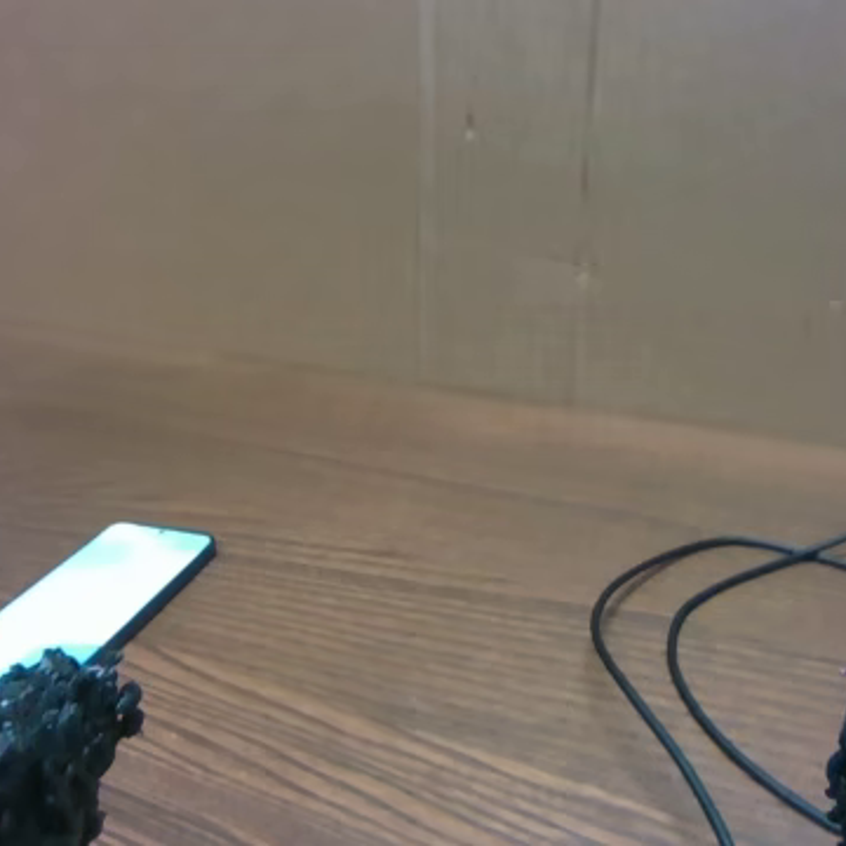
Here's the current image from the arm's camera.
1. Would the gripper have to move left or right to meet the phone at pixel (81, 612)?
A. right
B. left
B.
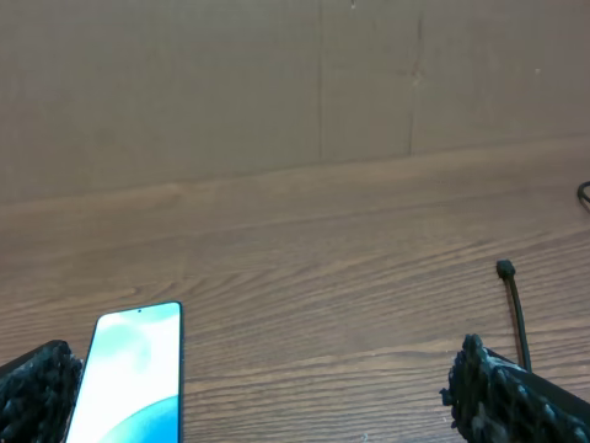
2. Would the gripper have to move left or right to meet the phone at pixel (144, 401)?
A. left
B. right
A.
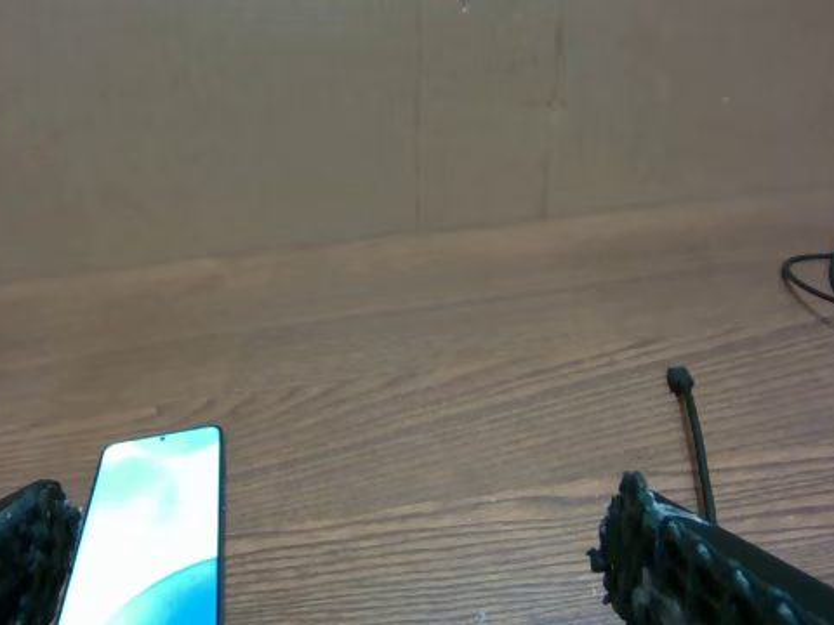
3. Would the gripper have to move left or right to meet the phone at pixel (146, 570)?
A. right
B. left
B.
